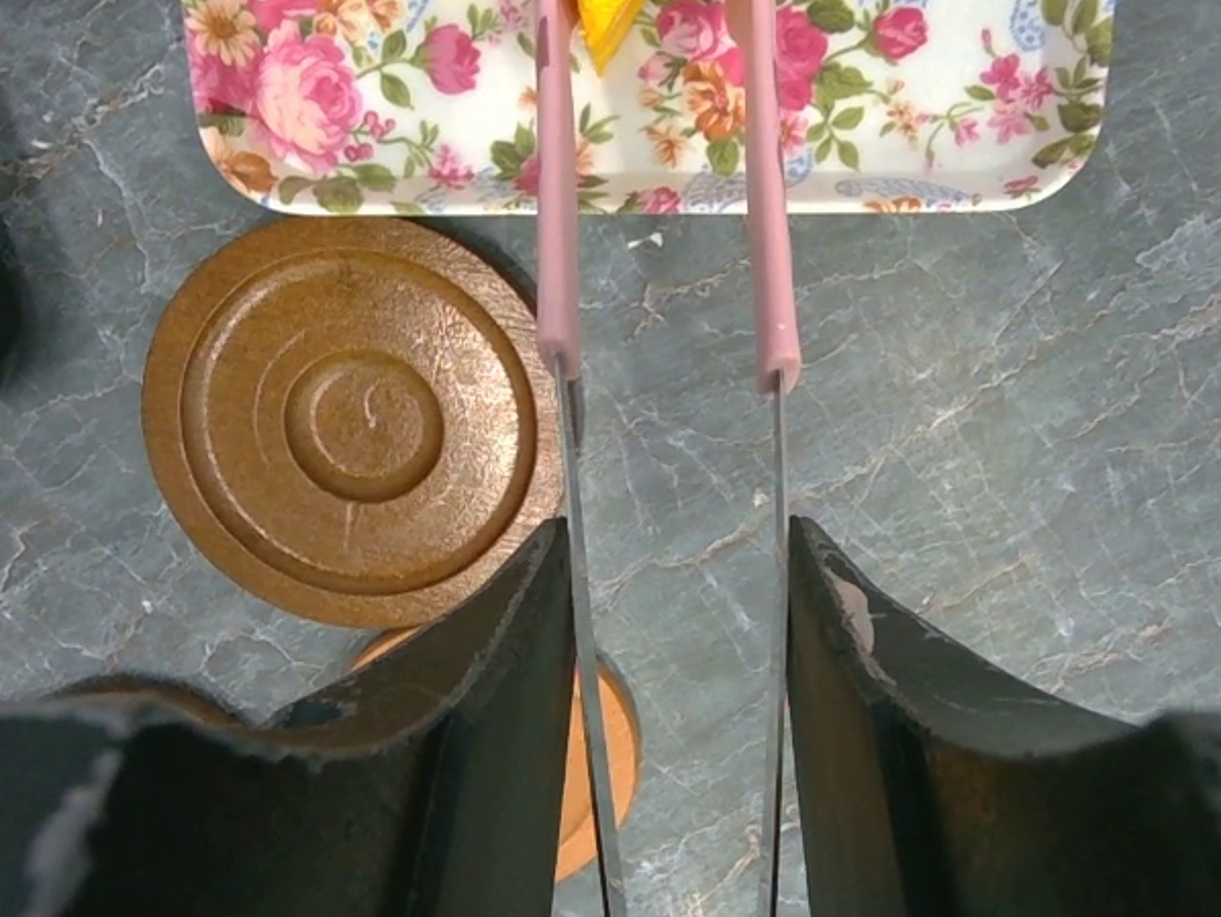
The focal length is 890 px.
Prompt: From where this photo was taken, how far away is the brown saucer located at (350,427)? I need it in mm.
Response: 229 millimeters

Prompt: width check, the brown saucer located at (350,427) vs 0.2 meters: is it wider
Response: no

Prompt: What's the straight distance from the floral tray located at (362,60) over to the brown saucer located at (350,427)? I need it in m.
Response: 0.091 meters

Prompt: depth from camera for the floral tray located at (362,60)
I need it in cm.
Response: 21.4 centimeters

